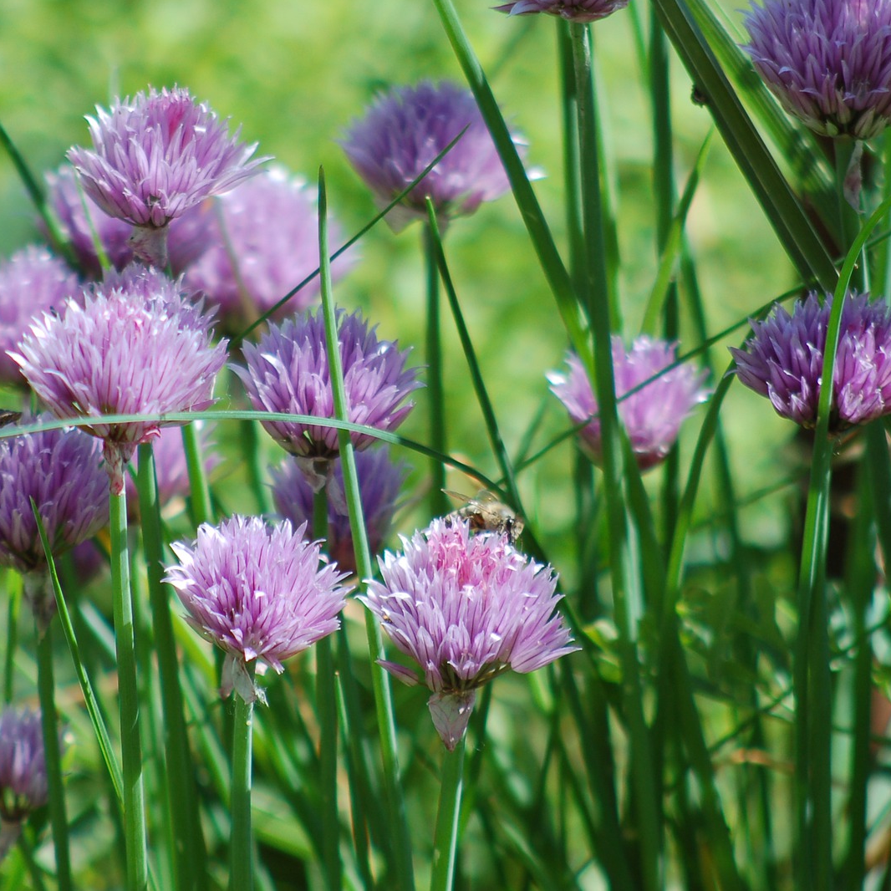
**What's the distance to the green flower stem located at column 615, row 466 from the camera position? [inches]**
Depth: 11.3 inches.

